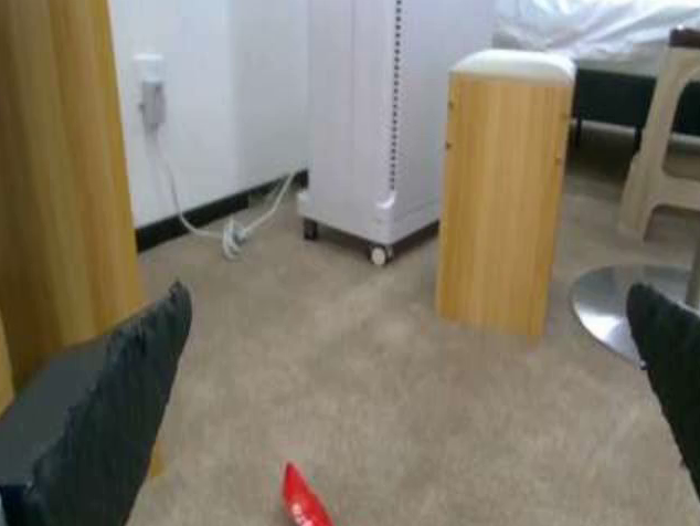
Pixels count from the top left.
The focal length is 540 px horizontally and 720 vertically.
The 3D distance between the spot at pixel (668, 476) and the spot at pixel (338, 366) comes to 0.550 m.
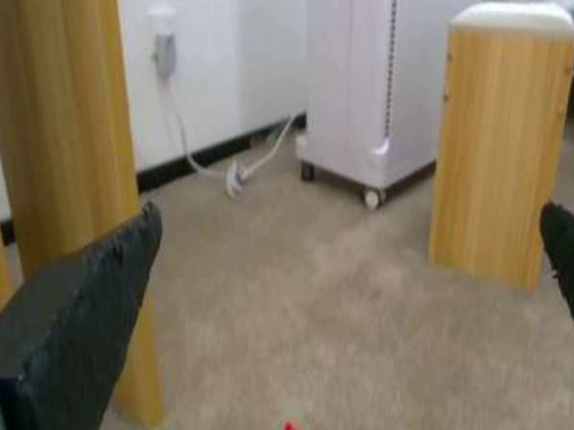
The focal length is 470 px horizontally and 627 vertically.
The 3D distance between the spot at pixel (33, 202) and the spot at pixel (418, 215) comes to 0.871 m.
